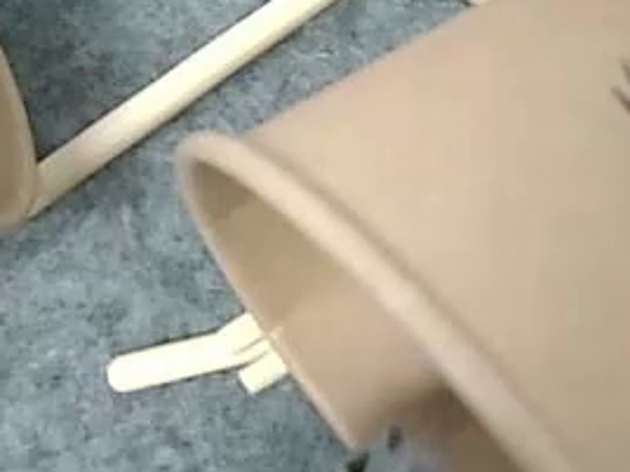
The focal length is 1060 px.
Input: The spot at pixel column 553, row 116 or the spot at pixel column 271, row 38, which one's closer?
Output: the spot at pixel column 553, row 116
Input: Which is the closer of the two, the spot at pixel column 130, row 153 or the spot at pixel column 353, row 198?
Output: the spot at pixel column 353, row 198
Input: What is the distance between the camera and the spot at pixel column 353, row 135?
Output: around 0.085 m
Input: Quick check: how far is the spot at pixel column 271, row 38 from the spot at pixel column 553, row 116?
Output: around 0.094 m
Input: Along the viewing direction, how far away is the spot at pixel column 619, row 167?
Output: around 0.082 m
Input: From this vantage point, how far off is the spot at pixel column 367, row 238?
Output: around 0.078 m
Input: How far is the spot at pixel column 353, row 198 from the spot at pixel column 353, row 135?
Output: around 0.007 m
